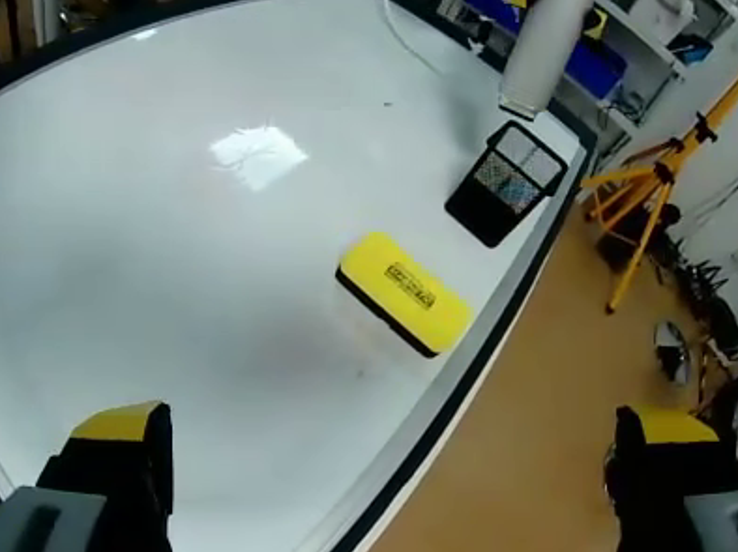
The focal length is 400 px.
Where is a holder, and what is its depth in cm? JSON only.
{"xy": [506, 182], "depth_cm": 36.4}
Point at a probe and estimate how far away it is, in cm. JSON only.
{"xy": [549, 15], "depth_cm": 26.9}
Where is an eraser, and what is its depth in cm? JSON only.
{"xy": [407, 292], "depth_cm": 30.7}
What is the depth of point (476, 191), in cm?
39.1
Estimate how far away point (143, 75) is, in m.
0.367
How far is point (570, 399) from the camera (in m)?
1.289
